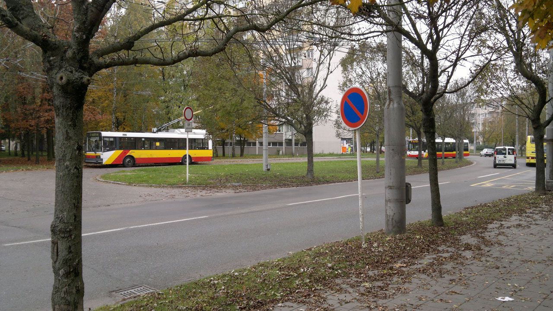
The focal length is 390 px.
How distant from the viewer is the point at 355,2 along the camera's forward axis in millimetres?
4195

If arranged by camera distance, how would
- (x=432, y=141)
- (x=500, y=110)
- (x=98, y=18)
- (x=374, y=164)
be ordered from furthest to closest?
(x=374, y=164) → (x=500, y=110) → (x=432, y=141) → (x=98, y=18)

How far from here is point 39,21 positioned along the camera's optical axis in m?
3.46

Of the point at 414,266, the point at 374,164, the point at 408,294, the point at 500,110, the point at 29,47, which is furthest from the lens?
the point at 374,164

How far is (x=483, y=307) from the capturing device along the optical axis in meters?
4.13

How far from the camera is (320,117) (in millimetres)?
20406

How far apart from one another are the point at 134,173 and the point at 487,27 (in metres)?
20.7

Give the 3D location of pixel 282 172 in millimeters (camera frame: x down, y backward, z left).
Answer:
(1074, -24219, -389)

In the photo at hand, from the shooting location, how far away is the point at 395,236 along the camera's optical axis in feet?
23.5

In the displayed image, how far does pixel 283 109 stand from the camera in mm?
18938

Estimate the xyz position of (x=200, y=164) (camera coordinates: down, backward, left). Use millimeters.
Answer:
(838, -37812, 7354)

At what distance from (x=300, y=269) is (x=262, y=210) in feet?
20.5

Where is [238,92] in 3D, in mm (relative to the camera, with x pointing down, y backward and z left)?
(-2774, -17266, 1693)

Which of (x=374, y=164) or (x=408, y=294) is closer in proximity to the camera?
(x=408, y=294)

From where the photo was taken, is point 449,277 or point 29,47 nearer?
point 449,277

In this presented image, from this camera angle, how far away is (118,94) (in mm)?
37344

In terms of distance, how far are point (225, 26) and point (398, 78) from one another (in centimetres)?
382

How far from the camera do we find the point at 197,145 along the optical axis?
38156mm

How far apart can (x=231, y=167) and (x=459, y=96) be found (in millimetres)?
24277

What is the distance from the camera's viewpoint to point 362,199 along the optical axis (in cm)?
641

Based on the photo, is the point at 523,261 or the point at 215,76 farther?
the point at 215,76

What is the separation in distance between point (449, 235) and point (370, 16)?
4.31m

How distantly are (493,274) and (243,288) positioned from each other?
334 centimetres
